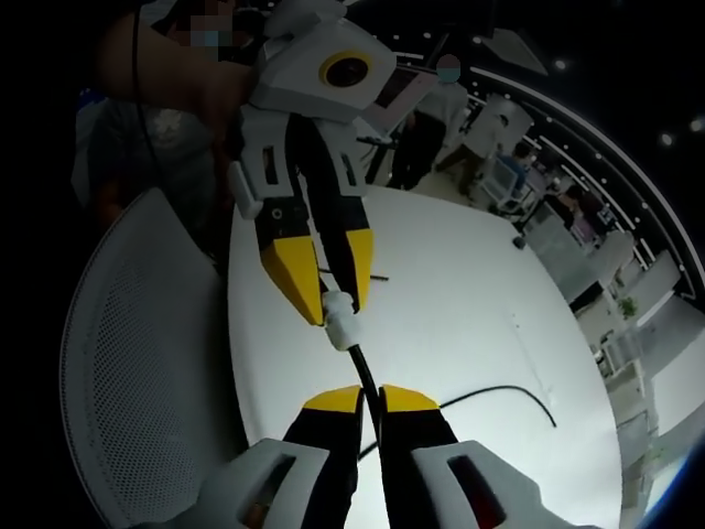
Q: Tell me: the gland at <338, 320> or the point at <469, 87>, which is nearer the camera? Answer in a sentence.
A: The gland at <338, 320> sits closer.
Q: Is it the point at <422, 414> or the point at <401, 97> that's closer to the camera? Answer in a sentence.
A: That's the point at <422, 414>.
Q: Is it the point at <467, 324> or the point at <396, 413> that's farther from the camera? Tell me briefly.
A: The point at <467, 324>, I'd say.
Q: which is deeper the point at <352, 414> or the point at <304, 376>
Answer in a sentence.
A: The point at <304, 376> is further.
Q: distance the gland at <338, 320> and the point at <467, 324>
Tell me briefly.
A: approx 38.9 cm
